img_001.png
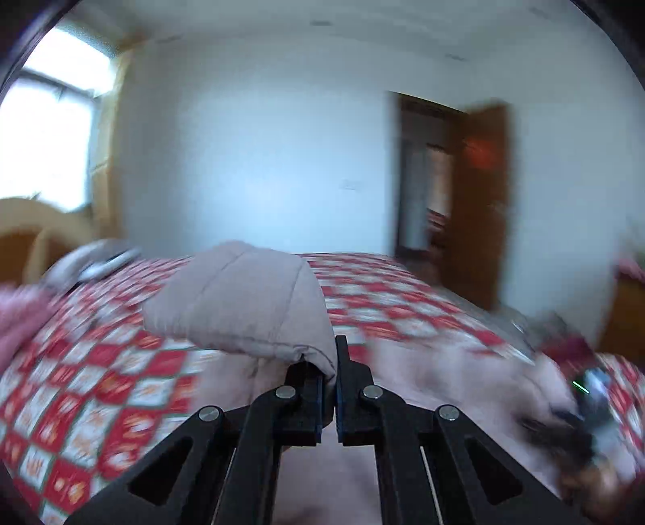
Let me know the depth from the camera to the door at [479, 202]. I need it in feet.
Close to 6.4 feet.
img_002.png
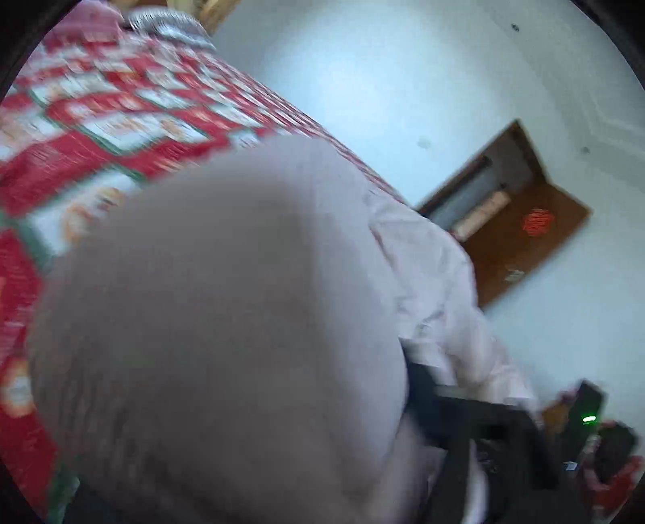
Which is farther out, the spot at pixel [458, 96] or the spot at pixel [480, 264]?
The spot at pixel [480, 264] is the more distant one.
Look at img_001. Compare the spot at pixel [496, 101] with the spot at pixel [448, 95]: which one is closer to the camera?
The spot at pixel [496, 101] is closer.
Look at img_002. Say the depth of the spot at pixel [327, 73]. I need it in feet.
That's 5.1 feet.
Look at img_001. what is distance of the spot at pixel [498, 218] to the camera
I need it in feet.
Approximately 5.7 feet.
